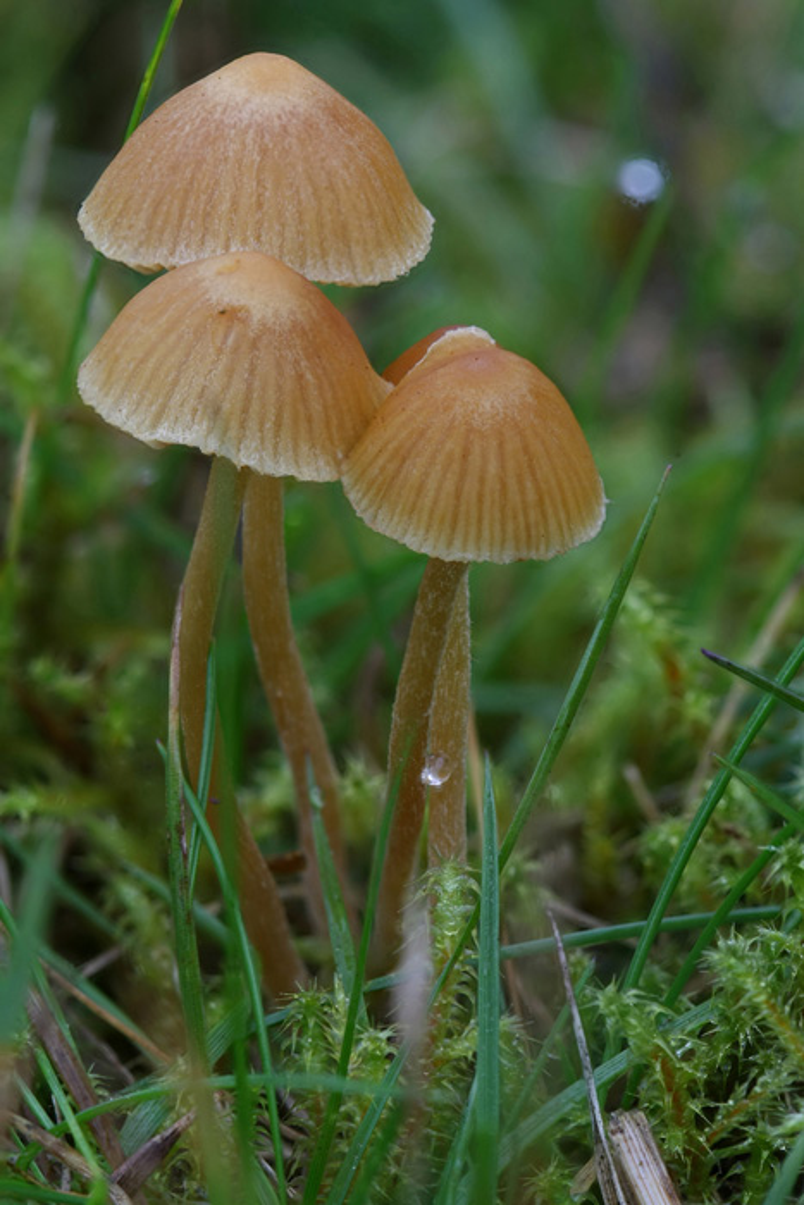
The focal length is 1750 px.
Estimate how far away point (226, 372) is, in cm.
9.3
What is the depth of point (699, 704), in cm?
13.0
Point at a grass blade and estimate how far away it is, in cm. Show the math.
Position in the image: (183, 868)
Endpoints: (179, 596), (200, 1068)
Size in the image = sqrt((200 - 179)^2 + (1068 - 596)^2) = 472 px
Physical size: about 2.5 cm
Depth = focal length * physical size / size in the image = 1750 * 2.5 / 472 = 9.3 cm
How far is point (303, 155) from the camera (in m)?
0.096
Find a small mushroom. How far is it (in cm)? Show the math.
Position in the image: (265, 422)
Endpoints: (224, 257), (286, 990)
Size in the image = sqrt((286 - 224)^2 + (990 - 257)^2) = 736 px
Physical size: about 4.0 cm
Depth = focal length * physical size / size in the image = 1750 * 4.0 / 736 = 9.5 cm
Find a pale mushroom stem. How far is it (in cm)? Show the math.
Position in the image: (195, 706)
Endpoints: (216, 458), (278, 995)
Size in the image = sqrt((278 - 216)^2 + (995 - 458)^2) = 541 px
Physical size: about 3.3 cm
Depth = focal length * physical size / size in the image = 1750 * 3.3 / 541 = 10.7 cm
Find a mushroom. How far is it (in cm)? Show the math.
Position in the image: (286, 212)
Endpoints: (252, 61), (321, 921)
Size in the image = sqrt((321 - 252)^2 + (921 - 61)^2) = 863 px
Physical size: about 4.8 cm
Depth = focal length * physical size / size in the image = 1750 * 4.8 / 863 = 9.7 cm
